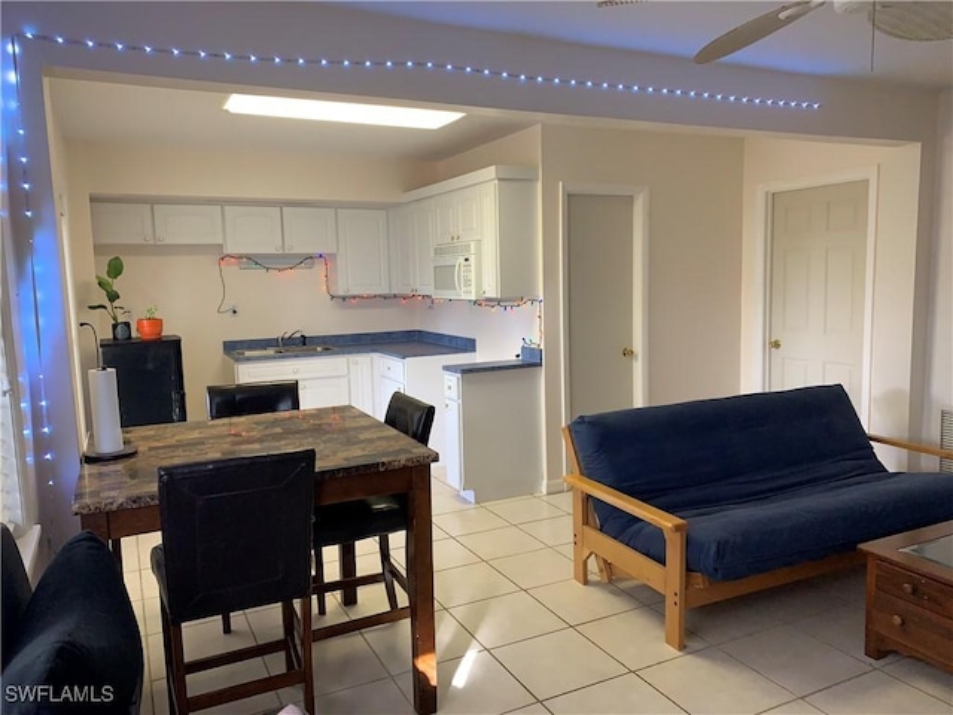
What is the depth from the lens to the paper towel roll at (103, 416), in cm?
252.1
